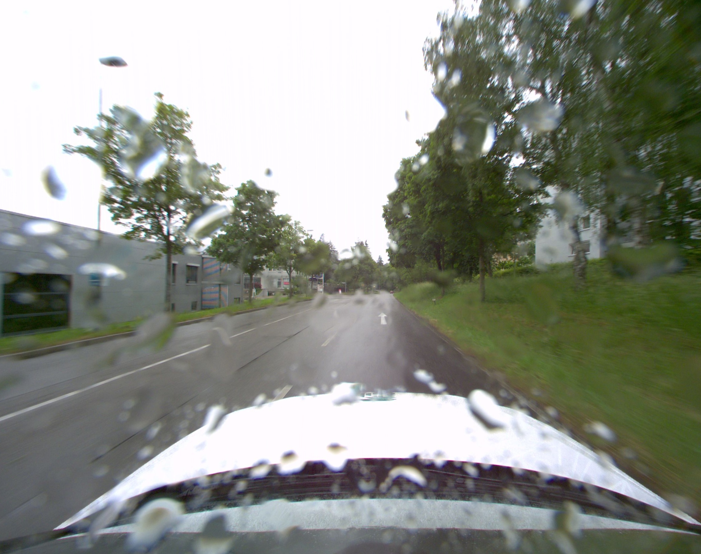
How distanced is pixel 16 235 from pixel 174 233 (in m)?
7.40

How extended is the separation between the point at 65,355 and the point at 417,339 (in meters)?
8.36

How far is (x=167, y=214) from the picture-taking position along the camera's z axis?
13.3m

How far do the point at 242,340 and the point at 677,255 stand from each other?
13.6 m

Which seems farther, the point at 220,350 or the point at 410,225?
the point at 410,225

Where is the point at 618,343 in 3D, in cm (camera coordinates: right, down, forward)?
(551, 134, 552)

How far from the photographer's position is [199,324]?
40.0ft

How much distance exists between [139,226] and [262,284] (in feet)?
188

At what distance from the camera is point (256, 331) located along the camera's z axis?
975 cm

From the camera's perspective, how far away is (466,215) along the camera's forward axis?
12289 mm

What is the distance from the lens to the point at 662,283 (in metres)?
5.82

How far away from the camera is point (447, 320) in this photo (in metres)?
11.5

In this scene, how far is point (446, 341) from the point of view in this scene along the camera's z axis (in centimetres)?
781

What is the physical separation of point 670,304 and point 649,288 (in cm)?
48

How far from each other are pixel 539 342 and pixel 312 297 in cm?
2985

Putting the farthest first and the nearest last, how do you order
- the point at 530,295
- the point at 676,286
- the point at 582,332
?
1. the point at 530,295
2. the point at 582,332
3. the point at 676,286

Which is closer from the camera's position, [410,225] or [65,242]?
[65,242]

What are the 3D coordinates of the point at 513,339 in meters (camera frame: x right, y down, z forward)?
(4.74, 1.80, 8.02)

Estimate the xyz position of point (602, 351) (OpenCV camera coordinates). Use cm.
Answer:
(503, 146, 539)

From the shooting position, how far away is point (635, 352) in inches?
196

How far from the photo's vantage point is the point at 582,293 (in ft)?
25.5

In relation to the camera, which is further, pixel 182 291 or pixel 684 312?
pixel 182 291

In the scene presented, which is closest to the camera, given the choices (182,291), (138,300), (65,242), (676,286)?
(676,286)
